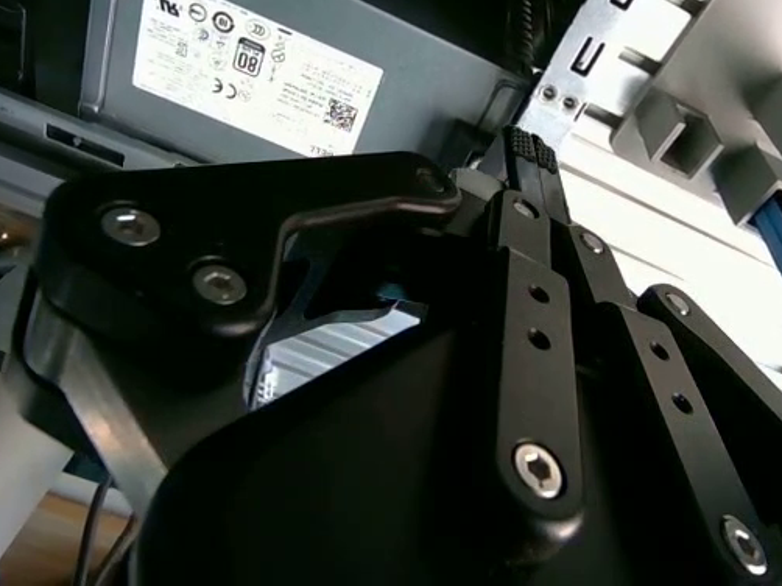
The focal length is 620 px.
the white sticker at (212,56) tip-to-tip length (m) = 0.08
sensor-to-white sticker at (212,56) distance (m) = 0.20
